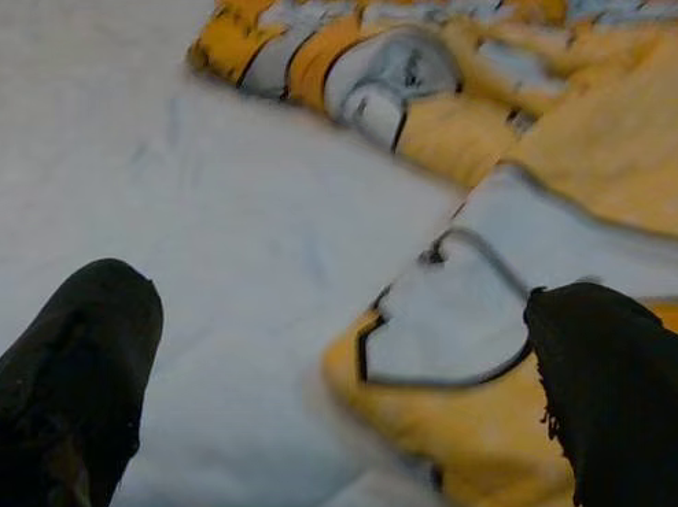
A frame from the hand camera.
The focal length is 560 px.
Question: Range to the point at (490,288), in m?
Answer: approx. 0.320 meters

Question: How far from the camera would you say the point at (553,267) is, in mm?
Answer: approx. 326 millimeters

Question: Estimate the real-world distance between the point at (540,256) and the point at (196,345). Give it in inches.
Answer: approx. 8.1 inches

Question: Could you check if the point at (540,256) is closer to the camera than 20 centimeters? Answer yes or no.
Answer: no

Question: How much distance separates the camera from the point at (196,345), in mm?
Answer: approx. 323 millimeters

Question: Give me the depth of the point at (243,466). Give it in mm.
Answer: approx. 291 millimeters

